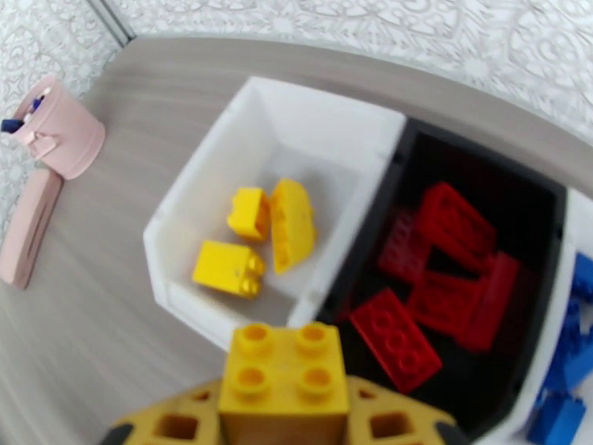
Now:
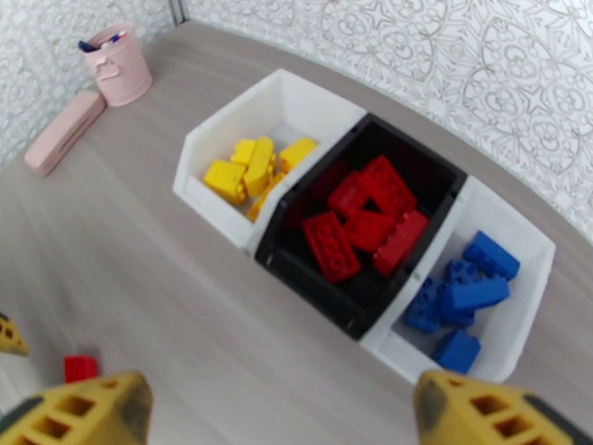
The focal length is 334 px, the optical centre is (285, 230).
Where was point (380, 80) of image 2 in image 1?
[392, 47]
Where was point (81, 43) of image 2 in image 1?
[7, 121]
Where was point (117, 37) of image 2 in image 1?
[38, 102]
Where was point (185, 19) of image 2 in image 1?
[130, 38]
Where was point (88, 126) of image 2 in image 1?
[50, 213]
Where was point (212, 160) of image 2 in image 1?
[197, 244]
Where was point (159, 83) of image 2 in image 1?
[114, 133]
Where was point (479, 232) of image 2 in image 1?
[582, 257]
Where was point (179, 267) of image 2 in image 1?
hidden
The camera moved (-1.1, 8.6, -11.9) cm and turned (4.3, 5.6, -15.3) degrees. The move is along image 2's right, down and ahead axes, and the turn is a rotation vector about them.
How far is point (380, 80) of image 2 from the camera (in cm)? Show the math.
In image 1: (392, 47)
Lens distortion: too large to triangulate
Estimated depth ≈ 46.5 cm
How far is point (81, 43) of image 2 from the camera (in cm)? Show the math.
In image 1: (7, 121)
Lens distortion: too large to triangulate
Estimated depth ≈ 36.6 cm
